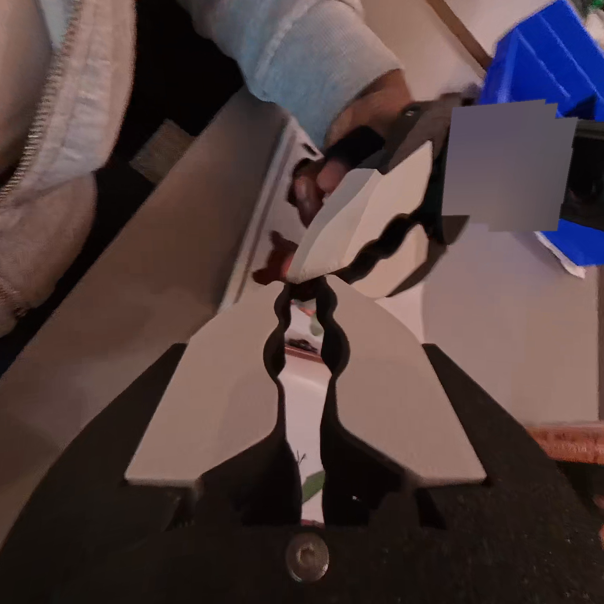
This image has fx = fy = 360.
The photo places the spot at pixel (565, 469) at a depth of 11.3 inches.
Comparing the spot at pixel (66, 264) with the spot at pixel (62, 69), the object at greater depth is the spot at pixel (66, 264).
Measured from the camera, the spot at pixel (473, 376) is 13.6 inches away.
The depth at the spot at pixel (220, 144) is 10.7 inches.
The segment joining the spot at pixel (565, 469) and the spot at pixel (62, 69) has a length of 16.6 inches.
